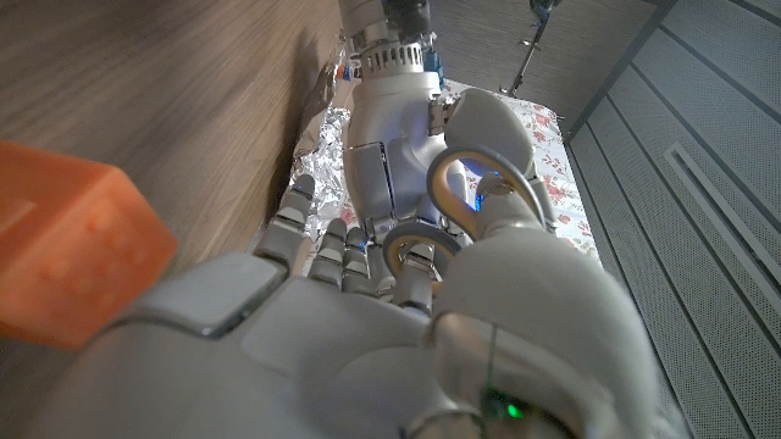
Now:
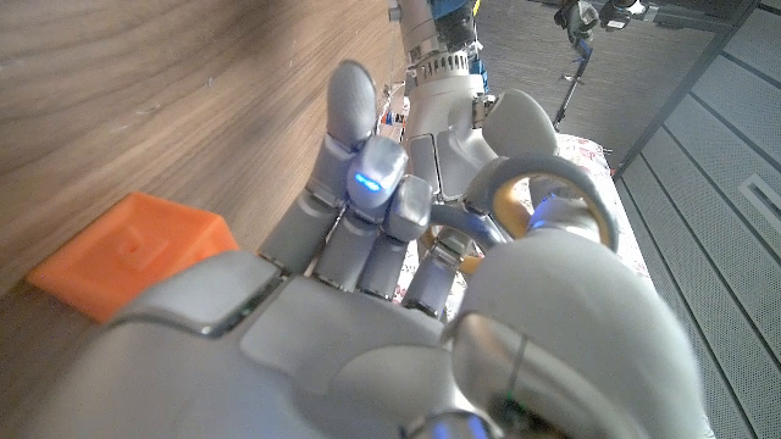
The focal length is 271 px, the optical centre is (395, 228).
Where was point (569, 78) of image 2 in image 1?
[527, 43]
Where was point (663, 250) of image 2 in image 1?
[601, 212]
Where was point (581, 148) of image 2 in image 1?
[537, 114]
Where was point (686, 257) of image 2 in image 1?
[619, 218]
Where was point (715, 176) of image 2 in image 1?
[647, 143]
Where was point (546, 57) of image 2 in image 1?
[506, 20]
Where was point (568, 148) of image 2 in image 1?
[525, 114]
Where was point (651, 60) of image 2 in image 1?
[600, 29]
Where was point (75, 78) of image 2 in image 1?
out of view
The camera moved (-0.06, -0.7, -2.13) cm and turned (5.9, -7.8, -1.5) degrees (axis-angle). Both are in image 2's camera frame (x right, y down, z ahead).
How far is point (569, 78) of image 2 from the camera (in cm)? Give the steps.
Same point in image 1: (527, 43)
Lens distortion: small, but non-square pixels can throw off triangulation
Depth ≈ 170.9 cm
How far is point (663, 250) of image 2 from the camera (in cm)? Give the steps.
Same point in image 1: (601, 212)
Lens distortion: small
Corrected for the turn = (601, 212) rotated by (-5.9, 7.8, 1.5) degrees = (666, 246)
Disparity in y = 246 − 250 = -4 px, too small to triangulate
Depth ≈ 158.0 cm
